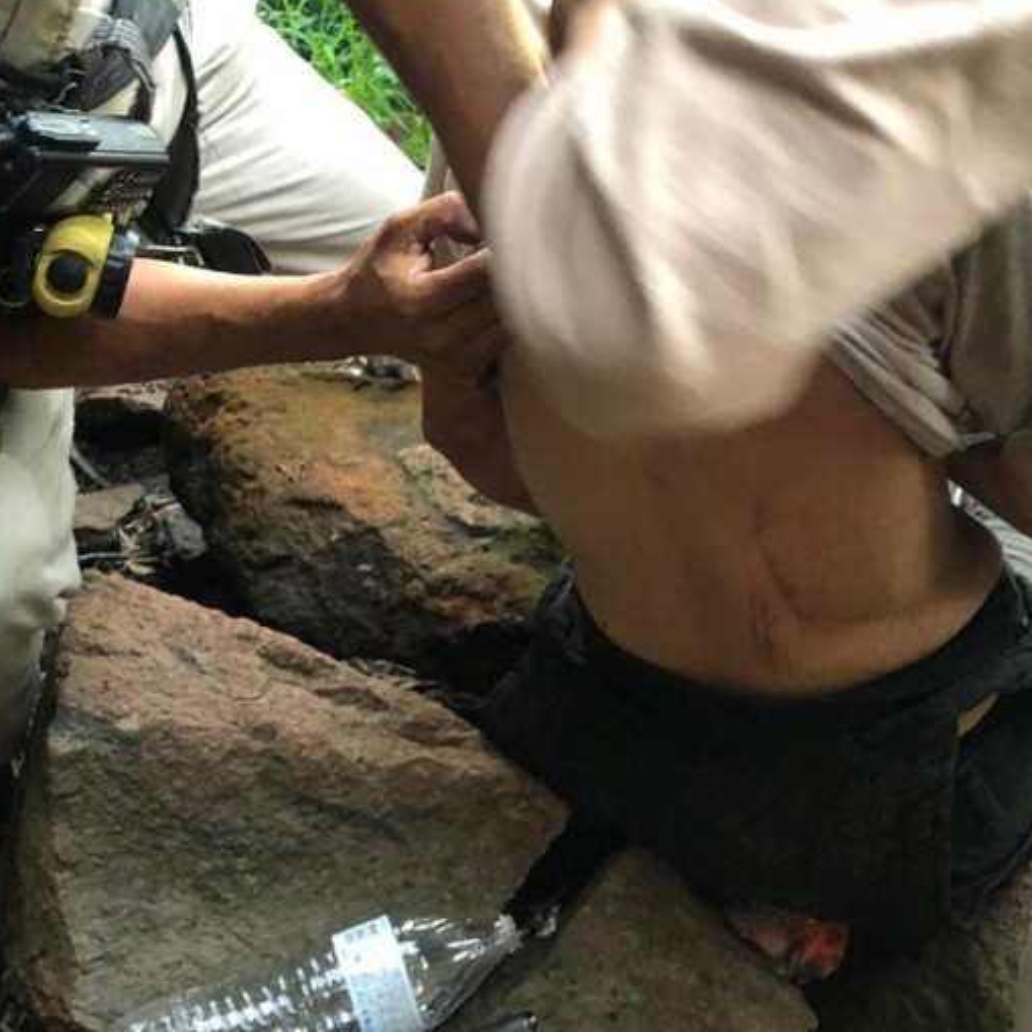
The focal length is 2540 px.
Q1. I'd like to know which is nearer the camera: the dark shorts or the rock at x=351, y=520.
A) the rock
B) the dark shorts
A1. B

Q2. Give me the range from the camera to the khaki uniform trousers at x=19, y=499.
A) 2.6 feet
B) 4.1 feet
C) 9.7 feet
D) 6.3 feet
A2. D

